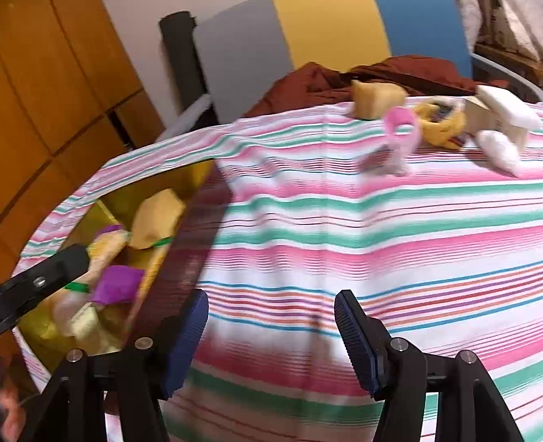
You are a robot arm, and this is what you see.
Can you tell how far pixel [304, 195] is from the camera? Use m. ~0.25 m.
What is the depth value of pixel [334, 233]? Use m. ~0.21 m.
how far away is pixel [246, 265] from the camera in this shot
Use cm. ~21 cm.
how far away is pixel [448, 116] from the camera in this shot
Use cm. ~20 cm.
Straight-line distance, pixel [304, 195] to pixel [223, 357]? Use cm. ~17 cm.
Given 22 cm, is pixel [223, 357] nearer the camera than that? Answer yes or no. Yes.
